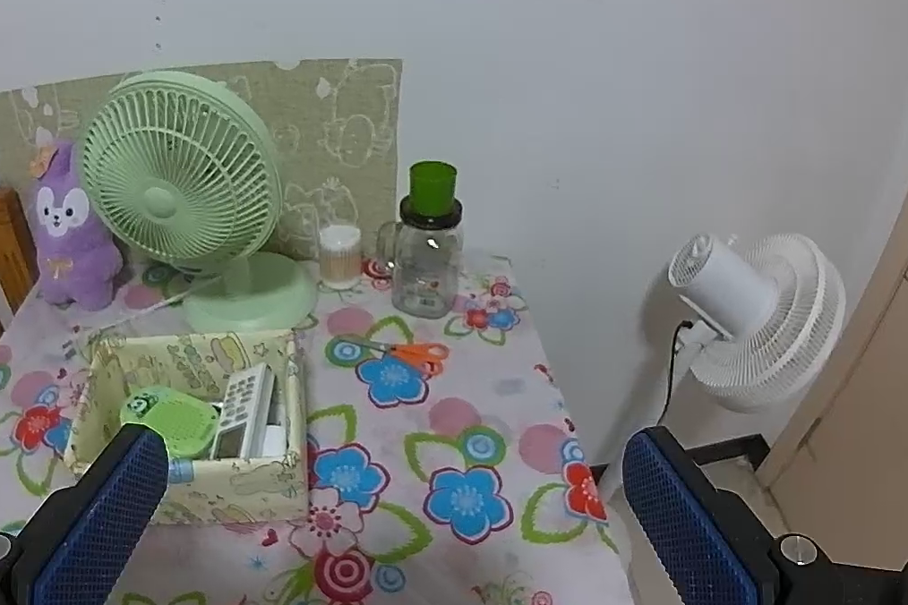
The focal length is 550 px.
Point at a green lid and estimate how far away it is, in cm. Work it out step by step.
Position in the image: (431, 179)
Edge pixels: (430, 216), (434, 160)
Size in pixels = sqrt((434 - 430)^2 + (216 - 160)^2) = 56 px
True size ≈ 6.4 cm
Distance from the camera = focal length * true size / size in pixels = 550 * 6.4 / 56 = 62.9 cm
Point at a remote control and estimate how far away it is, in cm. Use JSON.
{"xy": [246, 393], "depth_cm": 48.9}
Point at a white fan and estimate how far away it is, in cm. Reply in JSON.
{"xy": [768, 300], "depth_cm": 67.4}
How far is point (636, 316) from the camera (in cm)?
93.7
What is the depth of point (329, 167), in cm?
73.0
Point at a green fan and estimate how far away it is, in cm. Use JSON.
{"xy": [176, 158], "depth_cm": 45.9}
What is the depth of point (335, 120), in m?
0.69
